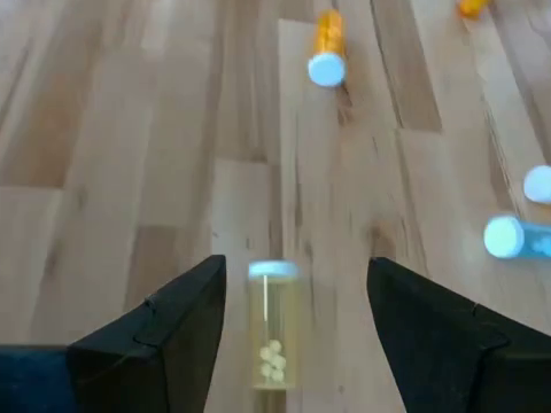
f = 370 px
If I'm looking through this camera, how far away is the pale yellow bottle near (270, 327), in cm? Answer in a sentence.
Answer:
From where the picture was taken, the pale yellow bottle near (270, 327) is about 20.6 cm away.
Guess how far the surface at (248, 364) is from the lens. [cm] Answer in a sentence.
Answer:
The surface at (248, 364) appears at a camera distance of 19.5 cm.
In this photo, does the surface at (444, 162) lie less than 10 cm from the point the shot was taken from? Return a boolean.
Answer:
False
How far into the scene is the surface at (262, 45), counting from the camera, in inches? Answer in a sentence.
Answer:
In this image, the depth of the surface at (262, 45) is roughly 11.6 in.
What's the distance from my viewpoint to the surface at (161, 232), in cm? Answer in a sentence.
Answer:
Along the camera's viewing axis, the surface at (161, 232) is 21.6 cm out.
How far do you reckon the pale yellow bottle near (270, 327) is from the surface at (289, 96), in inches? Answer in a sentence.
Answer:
From the pale yellow bottle near (270, 327) to the surface at (289, 96) it is 6.5 in.
